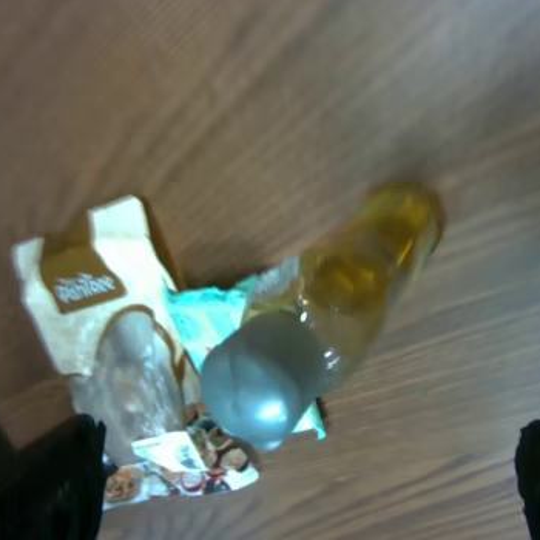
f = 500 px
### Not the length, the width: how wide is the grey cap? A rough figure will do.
3 cm

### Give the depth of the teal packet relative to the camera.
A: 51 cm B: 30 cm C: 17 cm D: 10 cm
B

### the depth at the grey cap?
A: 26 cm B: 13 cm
B

